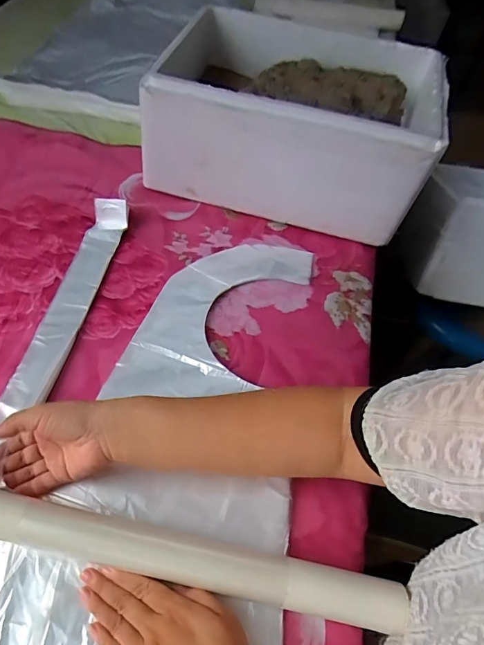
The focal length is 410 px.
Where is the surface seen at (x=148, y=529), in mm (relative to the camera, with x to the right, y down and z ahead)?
(-79, 177, 313)

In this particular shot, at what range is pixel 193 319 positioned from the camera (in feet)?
1.635

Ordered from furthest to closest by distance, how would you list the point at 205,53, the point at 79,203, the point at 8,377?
the point at 205,53
the point at 79,203
the point at 8,377

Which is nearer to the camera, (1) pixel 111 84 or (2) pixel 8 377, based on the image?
(2) pixel 8 377

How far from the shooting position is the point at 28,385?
1.323 ft

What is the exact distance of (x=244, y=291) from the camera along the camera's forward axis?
55.0 centimetres

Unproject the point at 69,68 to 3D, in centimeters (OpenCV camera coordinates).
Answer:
(-31.4, -44.2, 77.1)

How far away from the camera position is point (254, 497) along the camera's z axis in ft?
1.214

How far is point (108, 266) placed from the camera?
543mm

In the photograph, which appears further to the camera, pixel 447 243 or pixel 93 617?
pixel 447 243

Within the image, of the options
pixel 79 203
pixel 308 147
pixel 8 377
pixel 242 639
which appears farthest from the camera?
pixel 79 203

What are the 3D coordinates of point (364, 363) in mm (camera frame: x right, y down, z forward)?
(140, 54, 501)

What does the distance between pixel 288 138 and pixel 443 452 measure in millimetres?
410

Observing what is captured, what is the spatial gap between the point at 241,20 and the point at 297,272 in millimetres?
399

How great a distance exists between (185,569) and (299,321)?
0.327m

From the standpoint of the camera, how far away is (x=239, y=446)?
12.86 inches

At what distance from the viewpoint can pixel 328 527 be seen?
375 millimetres

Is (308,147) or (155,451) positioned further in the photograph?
(308,147)

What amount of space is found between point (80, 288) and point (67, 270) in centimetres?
4.0

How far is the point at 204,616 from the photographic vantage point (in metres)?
0.275

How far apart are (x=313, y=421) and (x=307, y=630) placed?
0.177 meters

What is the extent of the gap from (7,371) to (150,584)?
10.94 inches

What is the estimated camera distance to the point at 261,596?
29.7 cm
